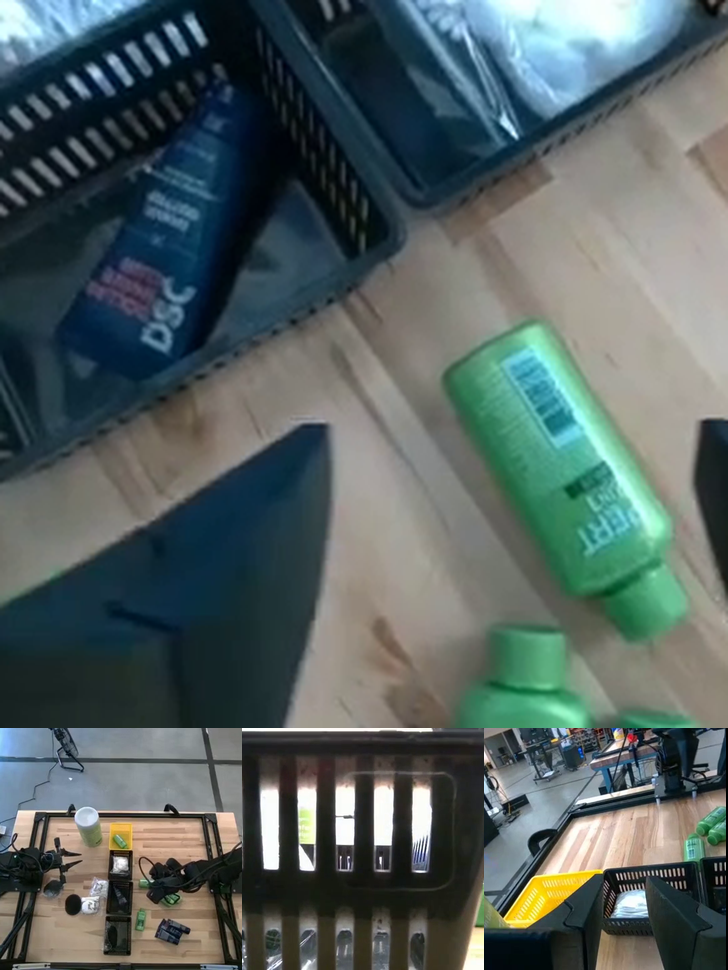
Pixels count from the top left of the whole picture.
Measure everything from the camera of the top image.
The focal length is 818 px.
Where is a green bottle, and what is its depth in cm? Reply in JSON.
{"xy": [566, 468], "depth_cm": 24.0}
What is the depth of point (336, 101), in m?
0.240
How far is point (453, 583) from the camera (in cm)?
25.7
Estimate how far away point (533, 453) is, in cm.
24.2
